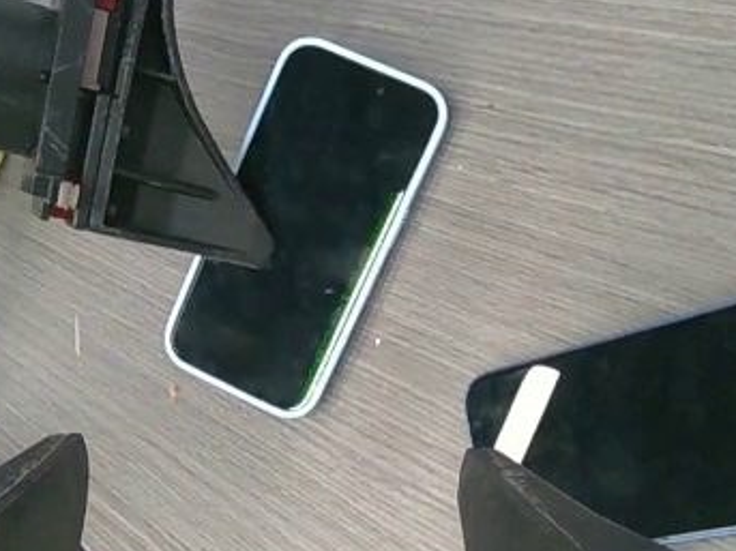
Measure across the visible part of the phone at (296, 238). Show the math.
Real size ≈ 15.7 cm
Opposite edges: (229, 390), (375, 63)
Size in pixels = √((375 - 229)² + (390 - 63)²) = 358 px
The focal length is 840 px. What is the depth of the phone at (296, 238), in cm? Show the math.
Distance from the camera = focal length × real size / size in pixels = 840 × 15.7 / 358 = 36.8 cm
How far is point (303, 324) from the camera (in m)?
0.366
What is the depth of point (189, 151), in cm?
31.8
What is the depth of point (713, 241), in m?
0.277
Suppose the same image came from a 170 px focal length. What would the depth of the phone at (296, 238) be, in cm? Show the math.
Distance from the camera = focal length × real size / size in pixels = 170 × 15.7 / 358 = 7.5 cm
